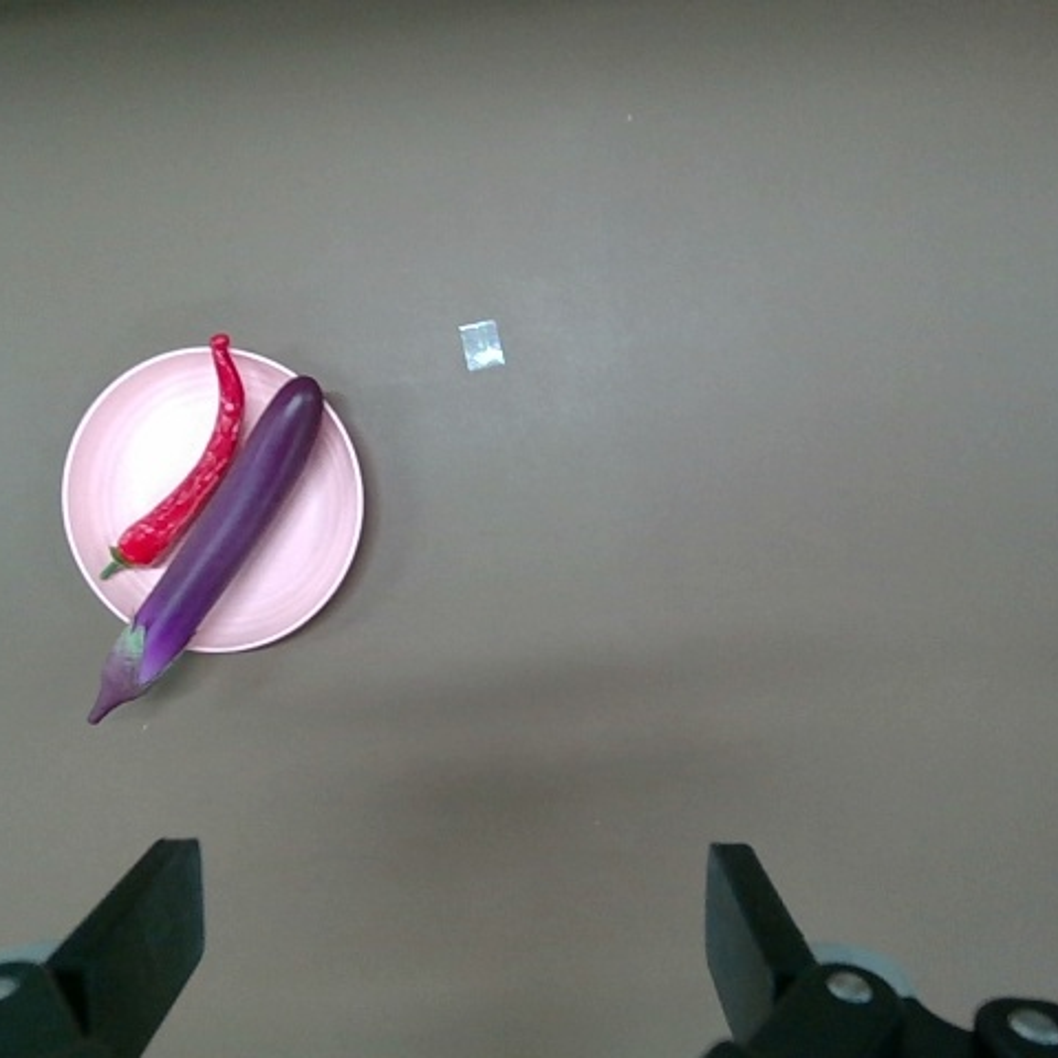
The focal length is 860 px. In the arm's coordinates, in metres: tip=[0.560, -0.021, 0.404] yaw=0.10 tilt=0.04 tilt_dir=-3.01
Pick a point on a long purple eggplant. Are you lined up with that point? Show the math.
Long purple eggplant: pixel (263, 474)
Spot straight below the gripper: (523, 576)
Error right in the image ≈ -0.160 m
Error up in the image ≈ 0.071 m
Image right, in the arm's axes = (cos(yaw), sin(yaw)) = (cos(0.10), sin(0.10)) = (0.995, 0.100)
Image up, in the arm's axes = (-sin(yaw), cos(yaw)) = (-0.100, 0.995)
Move = error right * image right + error up * image up = -0.160 * (0.995, 0.100) + 0.071 * (-0.100, 0.995) = (-0.166, 0.055) m
Goal = tip + move = (0.560, -0.021) + (-0.166, 0.055) = (0.394, 0.034) m
Length of the move = sqrt((-0.166)^2 + 0.055^2) = 0.175 m
Lined up (within 0.02 m)? 0.175 >= 0.02, so no
